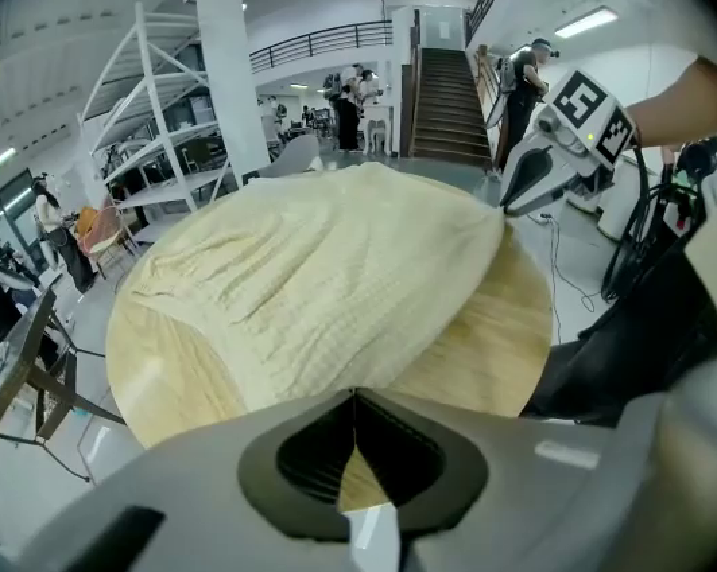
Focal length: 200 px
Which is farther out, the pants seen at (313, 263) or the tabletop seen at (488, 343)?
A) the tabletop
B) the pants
B)
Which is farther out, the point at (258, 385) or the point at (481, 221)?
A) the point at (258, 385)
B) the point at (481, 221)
B)
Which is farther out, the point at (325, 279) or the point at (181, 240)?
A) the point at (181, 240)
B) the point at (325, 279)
A)
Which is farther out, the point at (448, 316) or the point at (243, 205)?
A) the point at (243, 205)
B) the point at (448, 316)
A)
